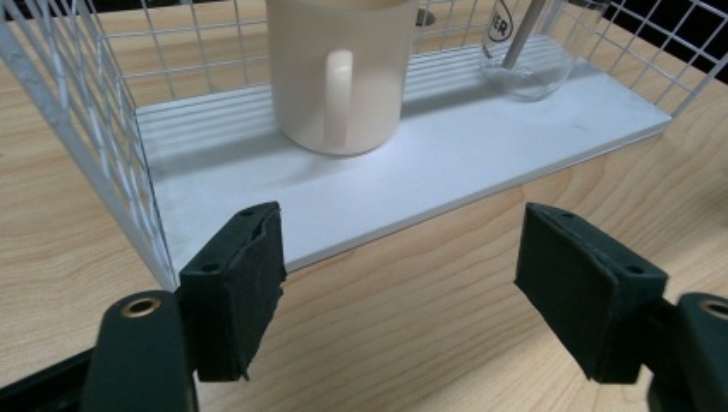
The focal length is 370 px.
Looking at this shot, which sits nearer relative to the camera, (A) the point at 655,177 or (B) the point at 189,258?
(B) the point at 189,258

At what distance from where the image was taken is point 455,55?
335 millimetres

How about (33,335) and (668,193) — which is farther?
(668,193)

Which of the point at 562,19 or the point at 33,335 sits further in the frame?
the point at 562,19

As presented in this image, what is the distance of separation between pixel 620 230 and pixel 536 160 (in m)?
0.072

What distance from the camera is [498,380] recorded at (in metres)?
0.178

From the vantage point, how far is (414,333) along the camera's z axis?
188 mm

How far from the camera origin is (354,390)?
168 mm

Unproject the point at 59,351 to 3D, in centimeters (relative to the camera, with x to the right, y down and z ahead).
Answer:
(-13.6, 6.4, 16.5)

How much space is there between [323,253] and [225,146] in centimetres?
9.7

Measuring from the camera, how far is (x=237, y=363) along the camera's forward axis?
0.234 ft

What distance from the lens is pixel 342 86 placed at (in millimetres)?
167

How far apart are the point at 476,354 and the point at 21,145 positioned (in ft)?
0.988

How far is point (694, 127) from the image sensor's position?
0.336 metres

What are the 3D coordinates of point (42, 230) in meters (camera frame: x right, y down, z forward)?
(-0.175, 0.013, 0.200)

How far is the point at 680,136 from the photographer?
1.069ft

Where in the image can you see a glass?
(526, 52)

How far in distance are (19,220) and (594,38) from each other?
552 millimetres

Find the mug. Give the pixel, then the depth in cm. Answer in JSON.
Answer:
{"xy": [340, 72], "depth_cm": 16.5}
